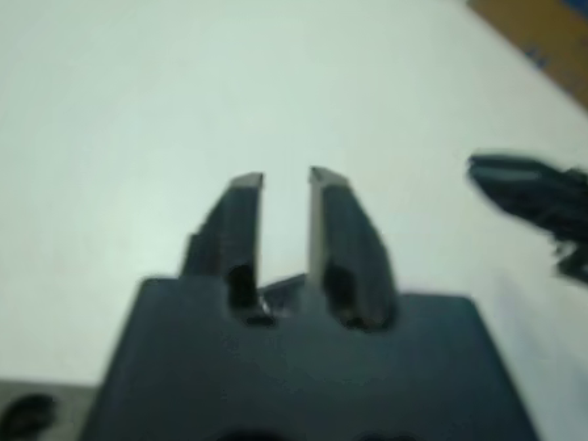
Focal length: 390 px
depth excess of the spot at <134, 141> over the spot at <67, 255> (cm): 6.3
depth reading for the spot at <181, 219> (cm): 23.0
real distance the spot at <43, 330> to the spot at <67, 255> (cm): 3.9
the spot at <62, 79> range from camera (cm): 25.9
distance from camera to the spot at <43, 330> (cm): 16.4
